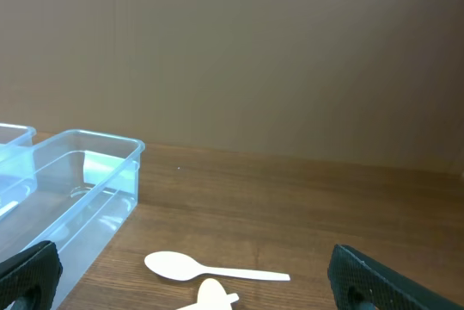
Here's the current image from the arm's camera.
In the image seen by the wrist camera, must the arm shift upward or downward to aim at the white spoon at (x=173, y=265)?
=> down
My fingers vs the translucent white handle at (x=254, y=275): how far apart, left to right? Use m.
=> right by 0.069
What is the depth gap between the gripper fingertips and the white spoon at (x=173, y=265), along the approach direction only? Use m. Leave out the unit.
=> 0.159
